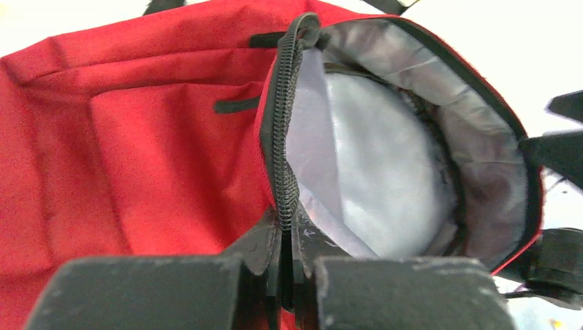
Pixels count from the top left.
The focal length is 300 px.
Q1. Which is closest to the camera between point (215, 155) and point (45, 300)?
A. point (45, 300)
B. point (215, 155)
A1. A. point (45, 300)

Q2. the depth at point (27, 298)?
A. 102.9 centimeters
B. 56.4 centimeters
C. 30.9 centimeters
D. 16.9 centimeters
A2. D. 16.9 centimeters

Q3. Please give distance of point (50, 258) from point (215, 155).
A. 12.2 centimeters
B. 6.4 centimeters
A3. A. 12.2 centimeters

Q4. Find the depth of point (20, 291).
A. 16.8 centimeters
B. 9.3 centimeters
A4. A. 16.8 centimeters

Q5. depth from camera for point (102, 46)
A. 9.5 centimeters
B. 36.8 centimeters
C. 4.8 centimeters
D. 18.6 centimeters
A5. D. 18.6 centimeters

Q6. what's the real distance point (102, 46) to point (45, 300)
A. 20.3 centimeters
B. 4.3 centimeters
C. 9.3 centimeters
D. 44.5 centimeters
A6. A. 20.3 centimeters

